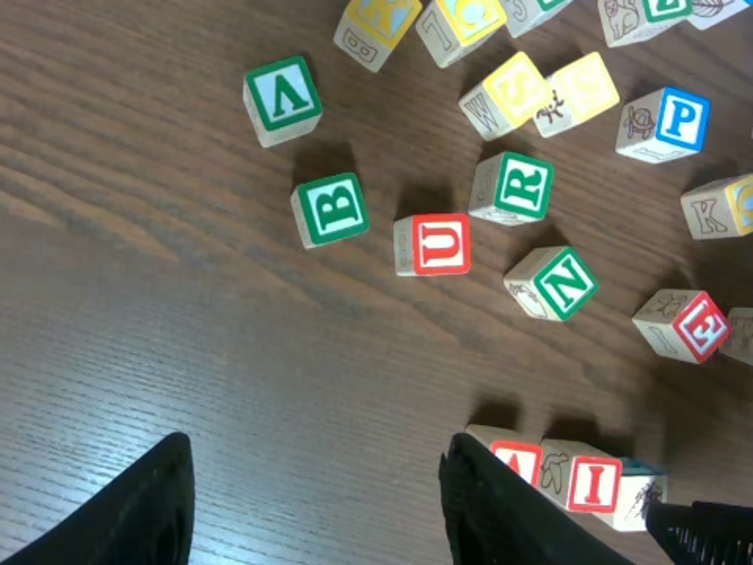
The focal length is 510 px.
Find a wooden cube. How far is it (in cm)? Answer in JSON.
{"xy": [730, 206], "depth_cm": 28.2}
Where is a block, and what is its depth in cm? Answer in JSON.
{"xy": [549, 281], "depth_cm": 26.4}
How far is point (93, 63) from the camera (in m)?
0.257
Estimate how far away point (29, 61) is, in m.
0.252
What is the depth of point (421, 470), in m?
0.286
